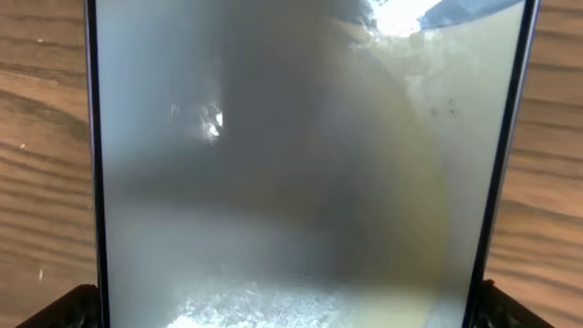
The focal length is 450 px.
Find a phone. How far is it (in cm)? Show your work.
Pixel: (309, 30)
Opposite edges: (92, 152), (506, 152)
Size in the image = 506 − 92 = 414 px
True size ≈ 7.5 cm
Depth = focal length × true size ÷ size in the image = 450 × 7.5 ÷ 414 = 8.2 cm
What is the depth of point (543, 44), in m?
0.112
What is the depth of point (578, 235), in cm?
12.9
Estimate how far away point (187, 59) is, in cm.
7.7
